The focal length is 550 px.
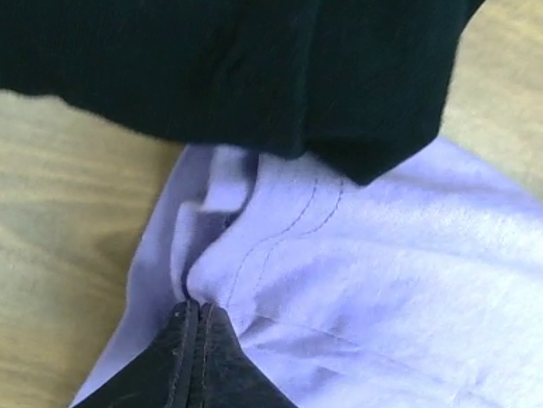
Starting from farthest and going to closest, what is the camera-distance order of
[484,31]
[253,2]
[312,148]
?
[484,31] > [312,148] > [253,2]

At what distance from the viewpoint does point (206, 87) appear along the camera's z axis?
0.10m

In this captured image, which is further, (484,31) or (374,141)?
(484,31)

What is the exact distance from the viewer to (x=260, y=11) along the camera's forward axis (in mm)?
91

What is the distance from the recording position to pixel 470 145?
6.36 inches

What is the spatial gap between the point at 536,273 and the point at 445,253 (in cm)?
3.3

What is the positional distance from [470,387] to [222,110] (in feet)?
0.45

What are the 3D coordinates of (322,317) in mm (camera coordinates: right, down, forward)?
(15, 34, 165)

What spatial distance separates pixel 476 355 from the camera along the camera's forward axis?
7.14 inches

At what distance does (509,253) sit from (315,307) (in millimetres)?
62

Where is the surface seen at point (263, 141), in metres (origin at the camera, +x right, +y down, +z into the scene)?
(-0.002, -0.012, 0.105)

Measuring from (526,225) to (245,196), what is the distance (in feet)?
0.28

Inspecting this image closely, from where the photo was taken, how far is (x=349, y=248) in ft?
0.53

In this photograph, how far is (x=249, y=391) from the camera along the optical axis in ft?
0.28

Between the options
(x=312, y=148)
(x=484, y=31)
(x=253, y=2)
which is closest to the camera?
(x=253, y=2)

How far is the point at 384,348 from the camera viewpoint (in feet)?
0.57

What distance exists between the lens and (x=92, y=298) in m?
0.15

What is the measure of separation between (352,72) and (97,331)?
0.10 meters

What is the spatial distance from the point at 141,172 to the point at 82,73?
4.6 centimetres

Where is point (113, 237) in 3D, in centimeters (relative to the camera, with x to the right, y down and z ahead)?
(-4.2, 0.9, 14.3)

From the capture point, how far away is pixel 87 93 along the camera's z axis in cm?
10.2

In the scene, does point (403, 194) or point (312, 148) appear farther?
point (403, 194)

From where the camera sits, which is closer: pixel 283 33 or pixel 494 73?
pixel 283 33
